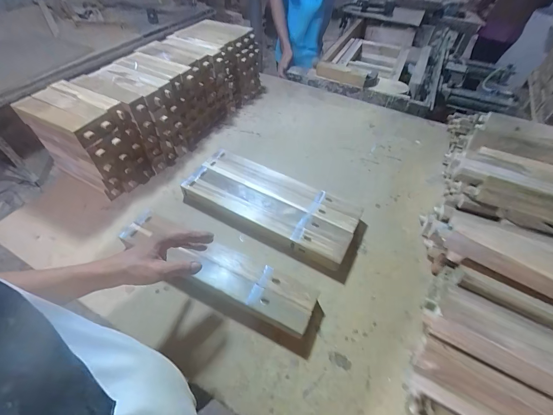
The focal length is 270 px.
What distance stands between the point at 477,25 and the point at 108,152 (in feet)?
6.940

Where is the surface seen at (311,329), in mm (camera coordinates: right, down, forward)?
(70, 243, 540)

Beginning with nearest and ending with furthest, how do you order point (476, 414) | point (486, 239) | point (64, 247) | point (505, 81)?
point (476, 414) → point (486, 239) → point (64, 247) → point (505, 81)

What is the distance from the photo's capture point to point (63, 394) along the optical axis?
212mm

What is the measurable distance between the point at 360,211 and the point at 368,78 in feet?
2.067

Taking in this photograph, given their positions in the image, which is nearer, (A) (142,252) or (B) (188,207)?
(A) (142,252)

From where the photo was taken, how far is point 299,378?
0.487 m

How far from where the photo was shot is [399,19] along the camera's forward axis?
1429mm

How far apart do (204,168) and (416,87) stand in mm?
897

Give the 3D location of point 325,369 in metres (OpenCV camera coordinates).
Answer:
(0.090, 0.297, 0.494)

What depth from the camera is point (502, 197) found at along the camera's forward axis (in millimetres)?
490

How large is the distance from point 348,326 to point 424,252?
0.844 feet

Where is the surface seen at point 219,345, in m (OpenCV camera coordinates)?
(-0.109, 0.265, 0.518)

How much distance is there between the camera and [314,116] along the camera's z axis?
100.6 cm

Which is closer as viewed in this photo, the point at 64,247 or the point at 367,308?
the point at 367,308

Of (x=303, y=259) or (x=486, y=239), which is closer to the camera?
(x=486, y=239)

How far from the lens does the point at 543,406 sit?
0.310 metres

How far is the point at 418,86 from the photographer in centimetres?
109.8

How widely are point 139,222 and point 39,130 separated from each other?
13.58 inches

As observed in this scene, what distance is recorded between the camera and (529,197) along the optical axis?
1.554 ft

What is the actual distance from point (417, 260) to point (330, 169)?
1.222ft

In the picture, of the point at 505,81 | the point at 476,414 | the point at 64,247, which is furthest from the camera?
the point at 505,81

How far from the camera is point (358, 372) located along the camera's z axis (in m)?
0.495
